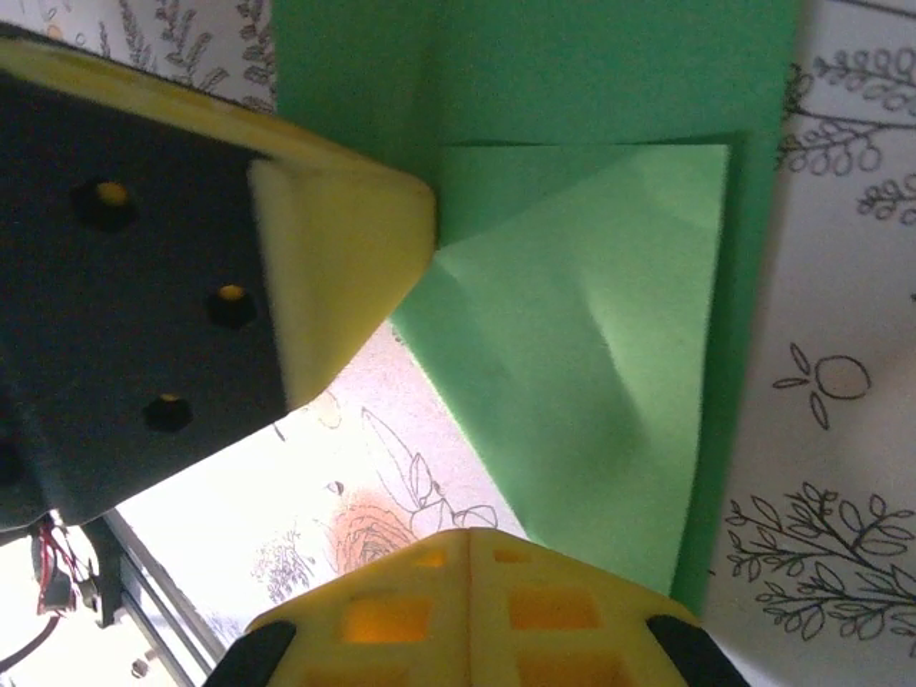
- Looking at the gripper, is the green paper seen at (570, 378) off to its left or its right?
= right
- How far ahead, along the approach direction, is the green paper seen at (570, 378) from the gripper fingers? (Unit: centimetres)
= 1.0
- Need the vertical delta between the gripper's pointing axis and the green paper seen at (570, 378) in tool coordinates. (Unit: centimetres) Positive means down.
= -2.8
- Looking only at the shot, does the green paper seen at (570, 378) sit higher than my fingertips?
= yes
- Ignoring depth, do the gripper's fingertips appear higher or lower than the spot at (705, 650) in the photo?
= higher
